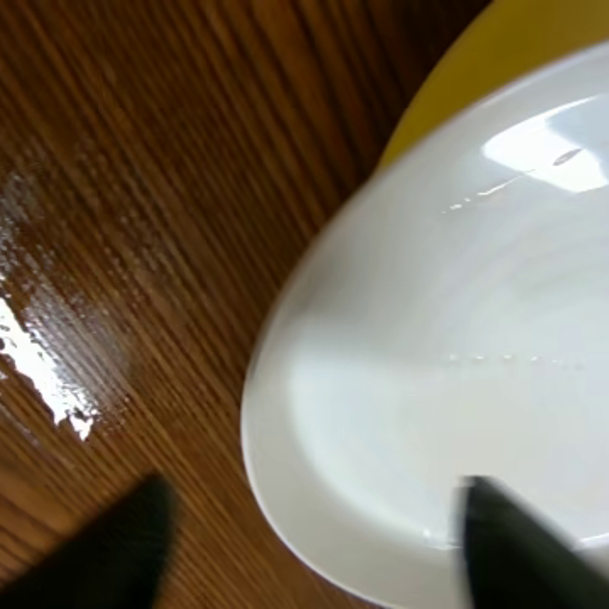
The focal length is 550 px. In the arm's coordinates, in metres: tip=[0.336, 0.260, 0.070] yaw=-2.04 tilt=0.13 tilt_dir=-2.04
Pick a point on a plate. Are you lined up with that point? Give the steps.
Plate: at (560, 327)
Going straight down, the gripper lands at: (280, 306)
Gap right in the image ≈ 0.077 m
Gap up in the image ≈ 0.000 m
Image right, in the arm's axes = (cos(yaw), sin(yaw)) = (cos(-2.04), sin(-2.04)) = (-0.452, -0.892)
Image up, in the arm's axes = (-sin(yaw), cos(yaw)) = (0.892, -0.452)
Move = gap right · image right + gap up · image up = 0.077 · (-0.452, -0.892) + 0.000 · (0.892, -0.452) = (-0.035, -0.069) m
Target = tip + move = (0.336, 0.260) + (-0.035, -0.069) = (0.301, 0.191) m
Distance to move = √((-0.035)² + (-0.069)²) = 0.077 m
Lined up (within 0.02 m)? 0.077 ≥ 0.02, so no
